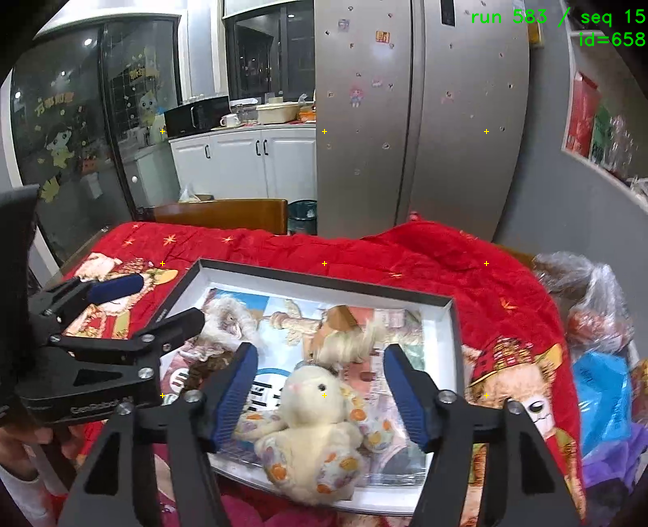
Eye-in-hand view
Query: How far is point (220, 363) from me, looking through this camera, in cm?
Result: 20.4
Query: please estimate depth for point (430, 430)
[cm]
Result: 6.3
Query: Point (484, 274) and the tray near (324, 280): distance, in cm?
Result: 23.2
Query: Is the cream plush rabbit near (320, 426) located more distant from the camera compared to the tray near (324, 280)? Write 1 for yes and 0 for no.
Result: 0
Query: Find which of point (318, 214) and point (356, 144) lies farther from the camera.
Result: point (318, 214)
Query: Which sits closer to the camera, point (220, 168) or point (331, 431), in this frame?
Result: point (331, 431)
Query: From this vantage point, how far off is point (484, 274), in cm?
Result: 29.8
